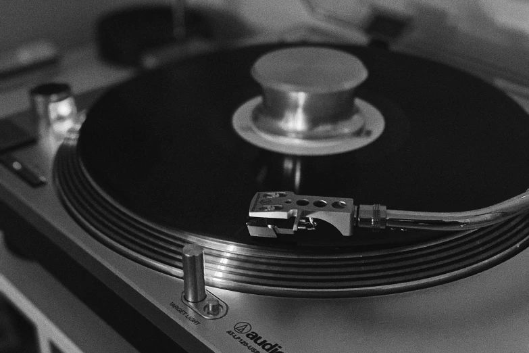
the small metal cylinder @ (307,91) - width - 7 cm
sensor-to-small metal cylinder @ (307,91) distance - 72 cm
